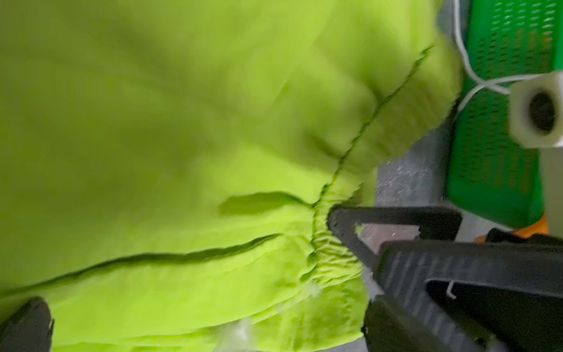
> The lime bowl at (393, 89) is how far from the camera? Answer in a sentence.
This photo doesn't show any lime bowl.
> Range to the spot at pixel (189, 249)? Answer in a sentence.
That's 133 mm.
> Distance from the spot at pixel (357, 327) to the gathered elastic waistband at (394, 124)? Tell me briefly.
About 142 mm, straight-line.
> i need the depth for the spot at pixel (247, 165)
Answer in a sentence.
I'd estimate 153 mm.
